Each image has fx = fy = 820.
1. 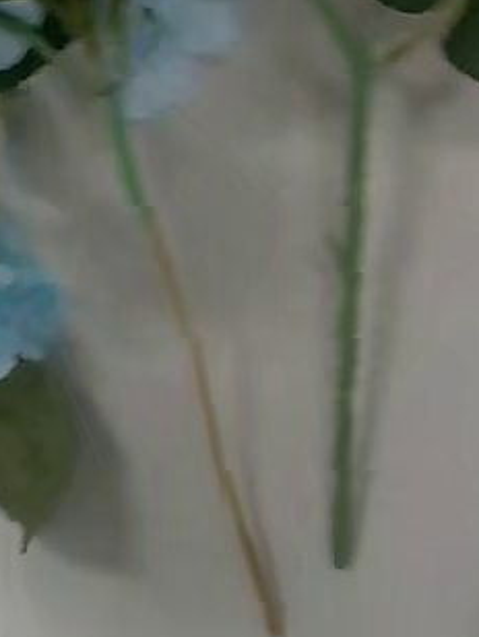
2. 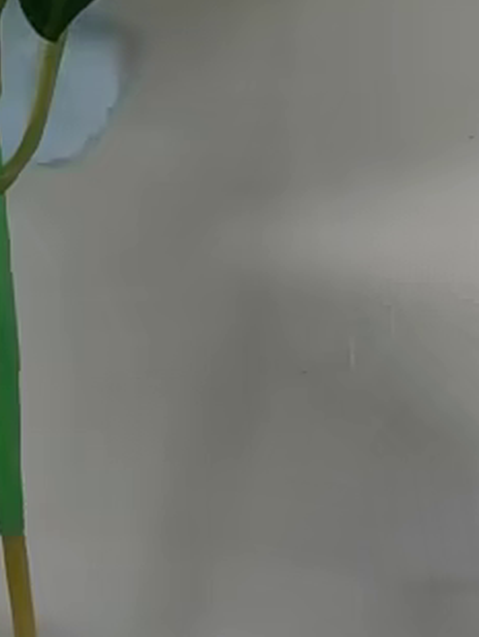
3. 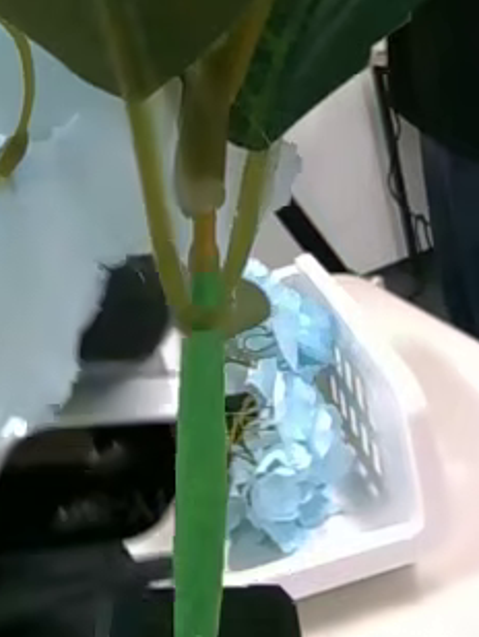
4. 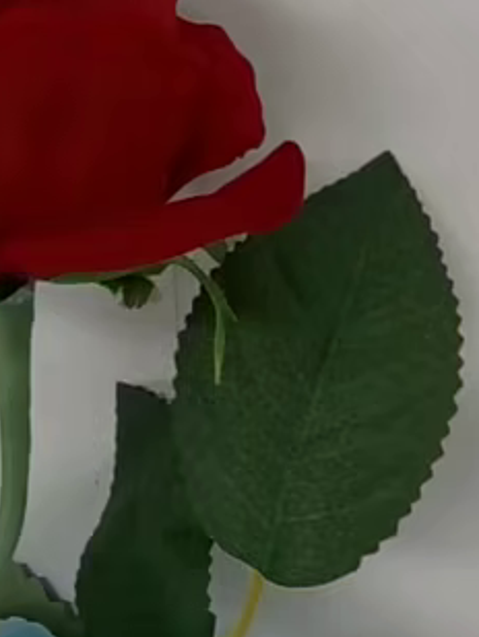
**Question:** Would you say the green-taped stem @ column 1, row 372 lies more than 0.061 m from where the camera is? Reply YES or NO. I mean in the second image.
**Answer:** YES

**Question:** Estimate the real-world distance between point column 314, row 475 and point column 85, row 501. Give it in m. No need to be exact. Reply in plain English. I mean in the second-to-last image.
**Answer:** A string stretched from point column 314, row 475 to point column 85, row 501 would measure 0.44 m.

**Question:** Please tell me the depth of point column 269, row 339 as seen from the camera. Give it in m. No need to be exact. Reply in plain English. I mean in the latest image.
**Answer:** The depth at point column 269, row 339 is 0.13 m.

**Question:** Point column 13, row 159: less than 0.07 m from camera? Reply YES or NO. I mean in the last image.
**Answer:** NO

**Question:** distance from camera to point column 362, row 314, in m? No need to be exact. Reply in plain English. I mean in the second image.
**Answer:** From where the picture was taken, point column 362, row 314 is about 0.12 m away.

